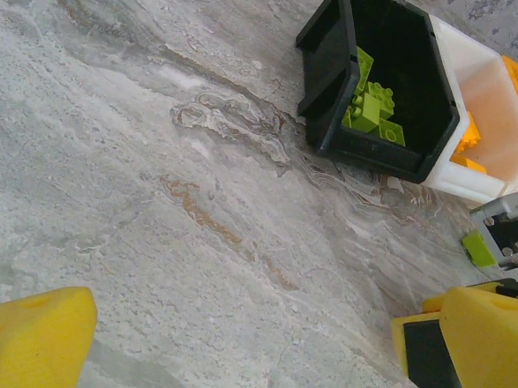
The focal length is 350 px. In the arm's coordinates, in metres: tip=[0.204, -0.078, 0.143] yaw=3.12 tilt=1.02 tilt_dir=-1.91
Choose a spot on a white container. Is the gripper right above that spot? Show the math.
White container: at (506, 150)
Where the gripper would land: (162, 336)
Gap right in the image ≈ 0.327 m
Gap up in the image ≈ 0.187 m
Image right, in the arm's axes = (cos(yaw), sin(yaw)) = (cos(3.12), sin(3.12)) = (-1.000, 0.022)
Image up, in the arm's axes = (-sin(yaw), cos(yaw)) = (-0.022, -1.000)
Move = gap right × image right + gap up × image up = 0.327 × (-1.000, 0.022) + 0.187 × (-0.022, -1.000) = (-0.331, -0.180) m
Target = tip + move = (0.204, -0.078) + (-0.331, -0.180) = (-0.127, -0.258) m
Distance to move = √((-0.331)² + (-0.180)²) = 0.377 m
Lined up (within 0.02 m)? 0.377 ≥ 0.02, so no
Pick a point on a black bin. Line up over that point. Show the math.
Black bin: at (359, 13)
Where the gripper would land: (162, 336)
Gap right in the image ≈ 0.146 m
Gap up in the image ≈ 0.301 m
Image right, in the arm's axes = (cos(yaw), sin(yaw)) = (cos(3.12), sin(3.12)) = (-1.000, 0.022)
Image up, in the arm's axes = (-sin(yaw), cos(yaw)) = (-0.022, -1.000)
Move = gap right × image right + gap up × image up = 0.146 × (-1.000, 0.022) + 0.301 × (-0.022, -1.000) = (-0.153, -0.298) m
Target = tip + move = (0.204, -0.078) + (-0.153, -0.298) = (0.051, -0.376) m
Distance to move = √((-0.153)² + (-0.298)²) = 0.335 m
Lined up before moving (within 0.02 m)? 0.335 ≥ 0.02, so no
